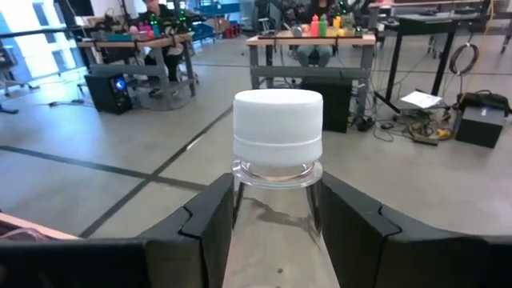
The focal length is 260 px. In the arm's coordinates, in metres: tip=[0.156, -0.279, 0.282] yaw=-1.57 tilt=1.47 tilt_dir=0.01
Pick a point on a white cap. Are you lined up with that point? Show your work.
White cap: at (278, 127)
Spot straight below the gripper: (279, 186)
Gap right in the picture ~ 0.000 m
Gap up in the picture ~ -0.001 m
Picture right, in the arm's axes = (cos(yaw), sin(yaw)) = (cos(-1.57), sin(-1.57)) = (0.001, -1.000)
Picture up, in the arm's axes = (-sin(yaw), cos(yaw)) = (1.000, 0.001)
Move = gap right * picture right + gap up * picture up = 0.000 * (0.001, -1.000) + (-0.001) * (1.000, 0.001) = (-0.001, 0.000) m
New position = tip + move = (0.156, -0.279) + (-0.001, 0.000) = (0.155, -0.279) m
Distance to move = sqrt((-0.001)**2 + 0.000**2) = 0.001 m
Lined up (within 0.02 m)? 0.001 < 0.02, so yes
